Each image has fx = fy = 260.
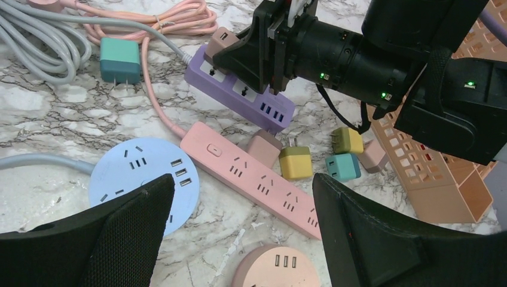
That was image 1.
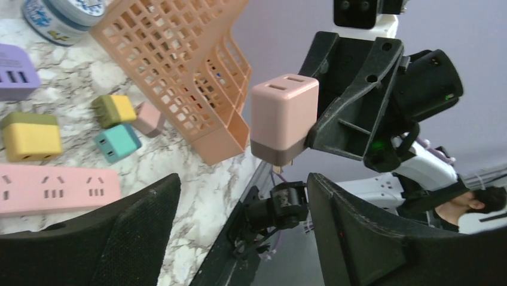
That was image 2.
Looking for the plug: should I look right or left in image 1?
left

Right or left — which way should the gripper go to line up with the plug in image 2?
left

